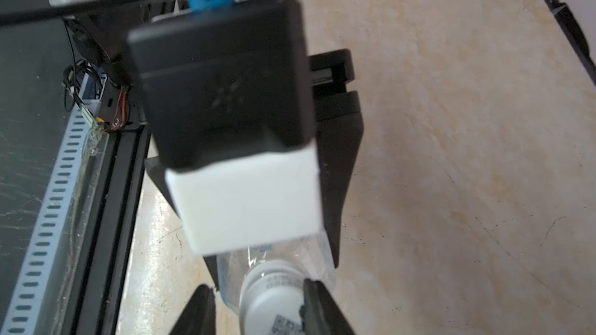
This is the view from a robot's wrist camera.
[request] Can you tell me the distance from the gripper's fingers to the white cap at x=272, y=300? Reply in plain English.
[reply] The distance from the fingertips to the white cap at x=272, y=300 is 0.2 in.
